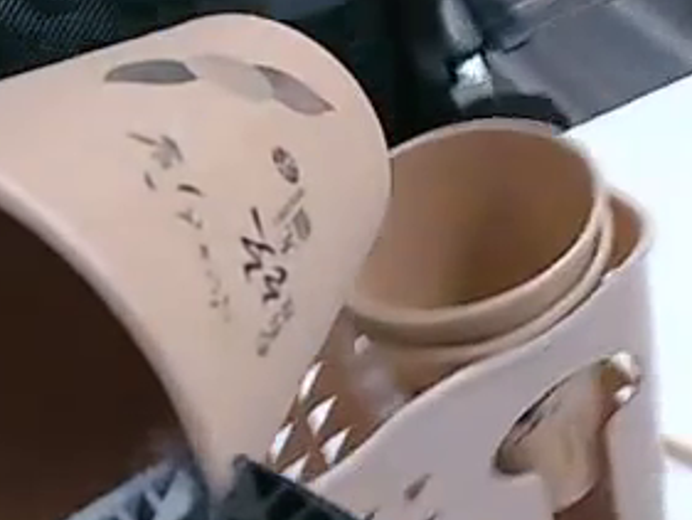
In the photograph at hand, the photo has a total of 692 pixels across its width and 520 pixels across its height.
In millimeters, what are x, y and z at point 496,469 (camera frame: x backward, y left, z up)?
(-299, -40, -56)

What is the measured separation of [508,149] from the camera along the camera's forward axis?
31.3 cm

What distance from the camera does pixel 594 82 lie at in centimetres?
165.6

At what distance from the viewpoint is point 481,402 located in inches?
11.15

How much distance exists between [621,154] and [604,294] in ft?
0.876

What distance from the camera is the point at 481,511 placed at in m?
0.305

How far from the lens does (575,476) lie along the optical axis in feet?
1.056

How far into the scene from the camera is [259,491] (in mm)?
120

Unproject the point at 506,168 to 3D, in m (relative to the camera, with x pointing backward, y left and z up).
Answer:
(-0.316, -0.045, 0.026)

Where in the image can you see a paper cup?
[20, 301]

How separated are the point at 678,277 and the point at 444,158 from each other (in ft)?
0.614

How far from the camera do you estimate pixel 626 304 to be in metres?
0.290

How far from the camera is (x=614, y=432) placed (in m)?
0.320
